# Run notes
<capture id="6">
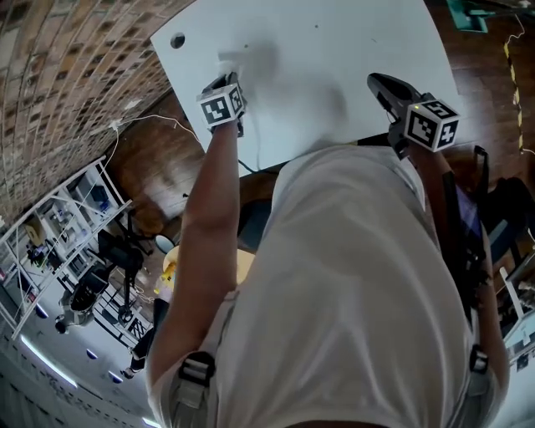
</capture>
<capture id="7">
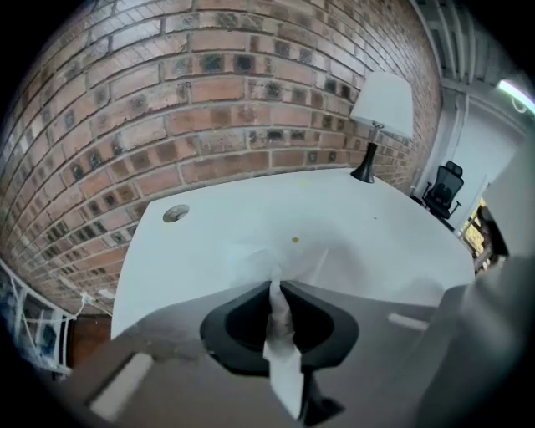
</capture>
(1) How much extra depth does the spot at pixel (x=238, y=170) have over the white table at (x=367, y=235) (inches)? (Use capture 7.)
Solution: It's 5.1 in farther away.
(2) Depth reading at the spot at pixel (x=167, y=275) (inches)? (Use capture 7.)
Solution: Somewhere near 5.2 in.
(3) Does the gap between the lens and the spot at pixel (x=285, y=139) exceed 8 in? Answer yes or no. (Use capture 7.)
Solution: yes
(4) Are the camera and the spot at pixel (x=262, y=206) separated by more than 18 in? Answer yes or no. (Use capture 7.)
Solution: no
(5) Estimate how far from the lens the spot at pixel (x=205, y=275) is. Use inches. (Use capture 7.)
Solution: Estimated at 5.5 in.
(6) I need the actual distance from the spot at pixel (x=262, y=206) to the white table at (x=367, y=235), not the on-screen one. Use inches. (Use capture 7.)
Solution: 8.2 in or so.
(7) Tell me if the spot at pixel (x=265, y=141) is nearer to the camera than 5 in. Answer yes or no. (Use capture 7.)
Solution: no
